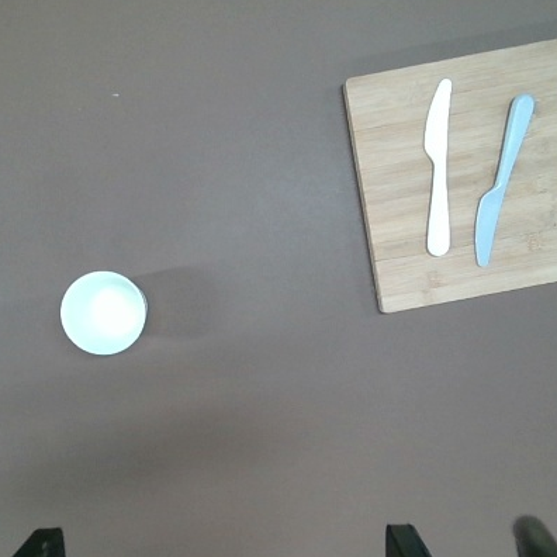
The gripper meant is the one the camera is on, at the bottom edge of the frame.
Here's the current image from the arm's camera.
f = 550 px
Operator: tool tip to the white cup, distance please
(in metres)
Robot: 0.393
